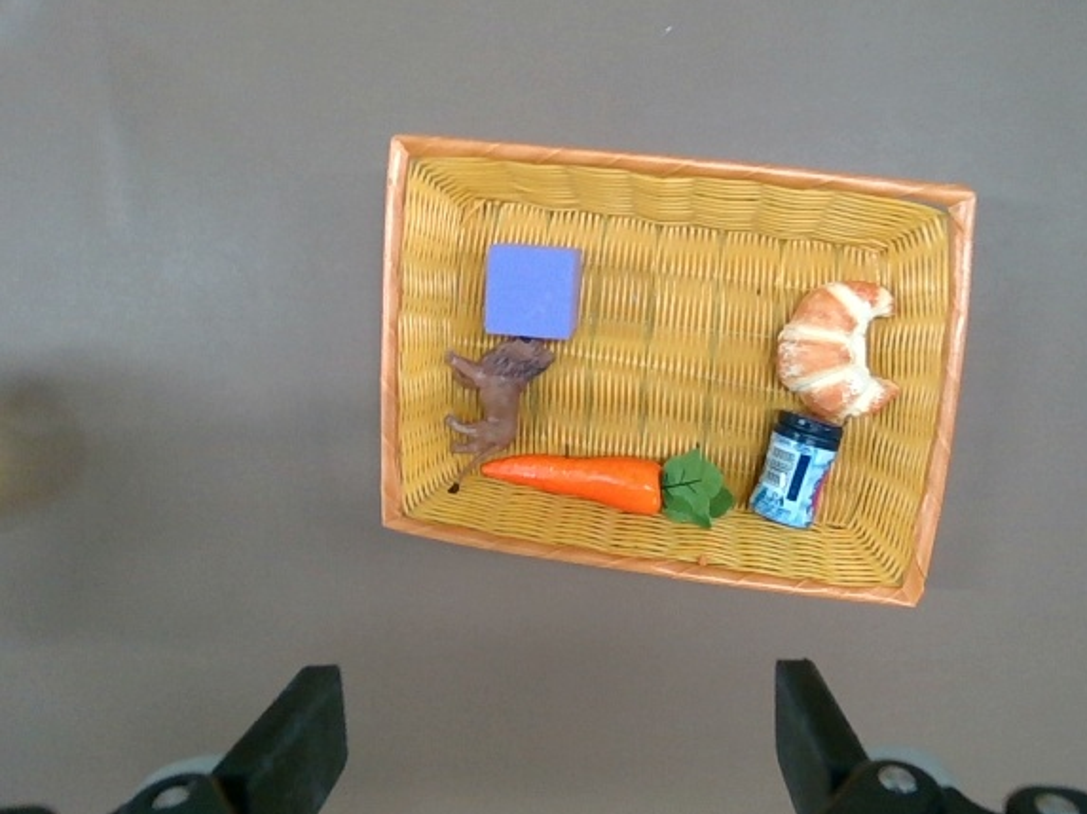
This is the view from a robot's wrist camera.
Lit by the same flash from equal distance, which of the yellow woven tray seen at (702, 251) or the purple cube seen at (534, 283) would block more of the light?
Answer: the yellow woven tray
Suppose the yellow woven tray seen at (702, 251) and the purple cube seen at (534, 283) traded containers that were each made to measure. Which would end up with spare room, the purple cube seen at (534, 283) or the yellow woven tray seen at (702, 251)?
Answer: the purple cube
